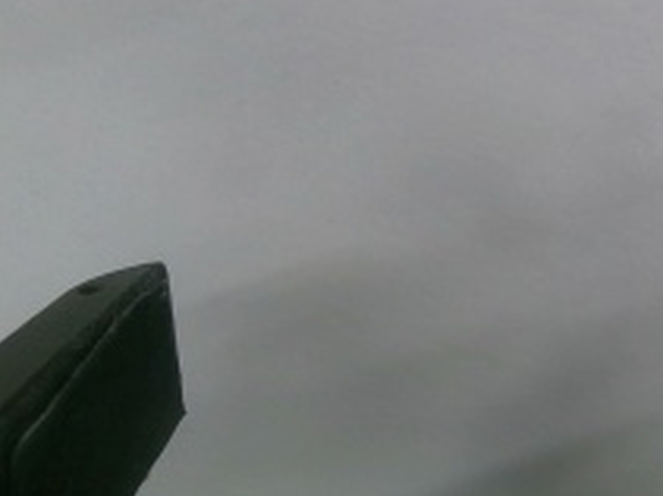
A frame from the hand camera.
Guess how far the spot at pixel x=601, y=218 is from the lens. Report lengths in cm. 15.0
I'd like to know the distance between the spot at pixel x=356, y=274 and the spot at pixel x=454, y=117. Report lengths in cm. 4.1
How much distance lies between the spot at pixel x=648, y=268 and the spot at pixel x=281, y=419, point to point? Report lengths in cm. 9.3
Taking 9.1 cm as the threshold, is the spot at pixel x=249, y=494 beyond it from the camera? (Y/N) Y
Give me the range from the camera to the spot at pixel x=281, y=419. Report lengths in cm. 16.2
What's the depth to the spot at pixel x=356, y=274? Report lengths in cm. 15.5
